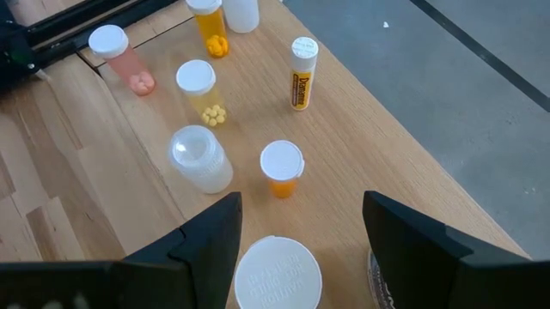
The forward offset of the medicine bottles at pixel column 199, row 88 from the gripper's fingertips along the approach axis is 9.7 centimeters.
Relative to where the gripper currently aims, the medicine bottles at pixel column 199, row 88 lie 6.6 centimeters left and 3.2 centimeters up.
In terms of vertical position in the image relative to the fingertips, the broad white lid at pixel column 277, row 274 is further down.
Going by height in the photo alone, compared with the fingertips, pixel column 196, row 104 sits higher.
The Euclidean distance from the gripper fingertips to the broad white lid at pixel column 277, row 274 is 5.6 centimeters.
